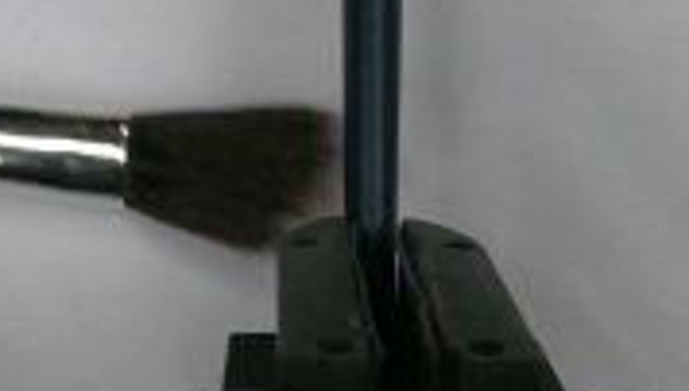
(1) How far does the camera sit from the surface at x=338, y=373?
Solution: 2.9 in.
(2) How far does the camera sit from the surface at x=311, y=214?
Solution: 5.0 in.
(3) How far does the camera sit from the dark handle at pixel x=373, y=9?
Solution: 3.6 in.
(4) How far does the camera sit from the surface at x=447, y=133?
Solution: 5.6 in.
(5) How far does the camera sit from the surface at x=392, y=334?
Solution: 3.8 in.
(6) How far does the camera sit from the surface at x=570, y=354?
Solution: 5.6 in.
